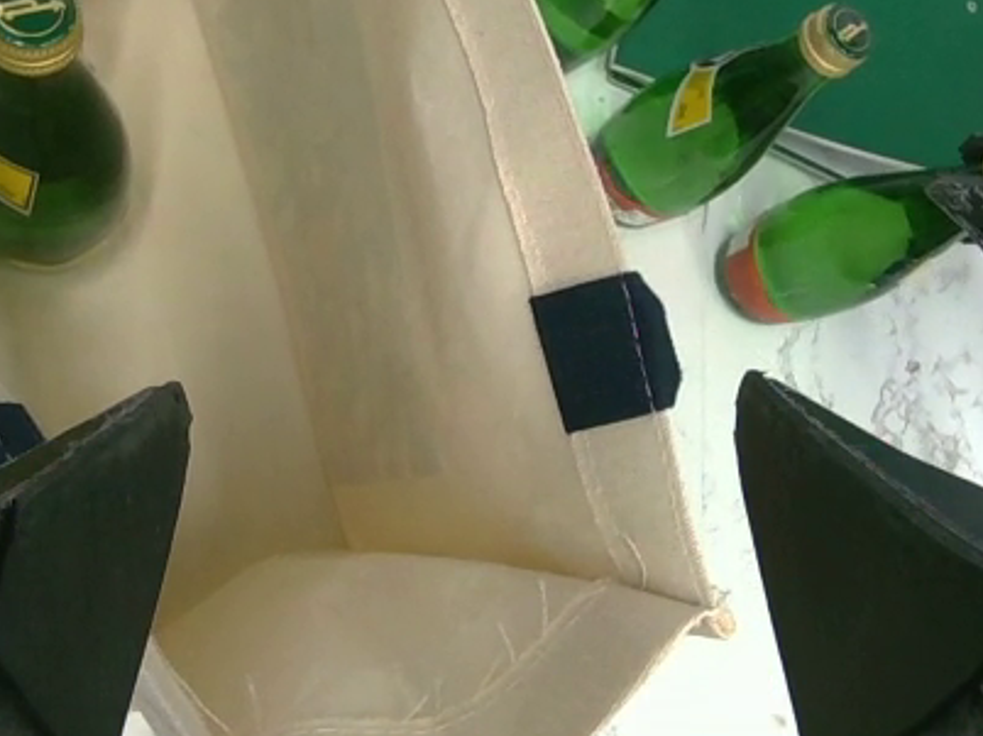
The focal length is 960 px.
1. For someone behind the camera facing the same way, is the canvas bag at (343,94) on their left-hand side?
Yes.
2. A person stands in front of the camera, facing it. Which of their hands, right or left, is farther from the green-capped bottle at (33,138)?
Left.
